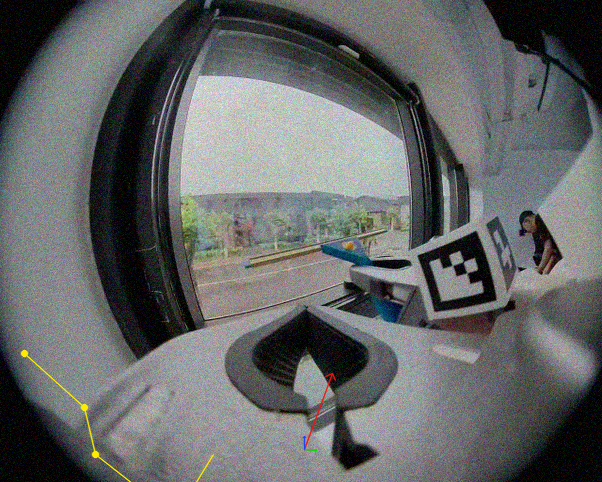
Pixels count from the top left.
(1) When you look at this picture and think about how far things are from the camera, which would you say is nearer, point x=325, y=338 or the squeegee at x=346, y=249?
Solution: Pretty sure it's point x=325, y=338.
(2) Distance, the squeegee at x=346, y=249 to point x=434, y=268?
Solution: approx 14.4 centimetres
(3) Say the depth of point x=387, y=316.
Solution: Somewhere near 17.2 centimetres.
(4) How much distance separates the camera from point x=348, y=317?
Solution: 8.4 centimetres from the camera.
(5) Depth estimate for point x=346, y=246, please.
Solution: Maybe 22.9 centimetres.
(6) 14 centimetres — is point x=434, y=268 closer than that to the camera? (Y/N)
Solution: Y
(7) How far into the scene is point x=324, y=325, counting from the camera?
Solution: Approximately 8.0 centimetres.
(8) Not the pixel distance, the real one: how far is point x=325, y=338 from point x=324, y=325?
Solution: 0.9 centimetres or so.
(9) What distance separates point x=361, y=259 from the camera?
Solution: 21.3 centimetres.
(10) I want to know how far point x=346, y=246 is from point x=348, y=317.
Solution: About 15.6 centimetres.
